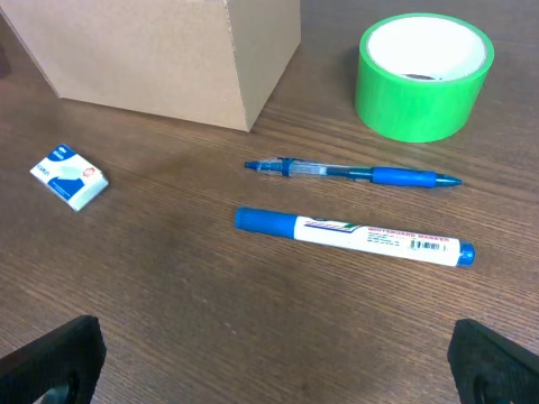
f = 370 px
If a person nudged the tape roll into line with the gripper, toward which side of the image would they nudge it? left
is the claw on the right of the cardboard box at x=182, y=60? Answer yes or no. yes
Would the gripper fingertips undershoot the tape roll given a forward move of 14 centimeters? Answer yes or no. yes
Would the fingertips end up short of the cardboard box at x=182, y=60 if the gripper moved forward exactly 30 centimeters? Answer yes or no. no
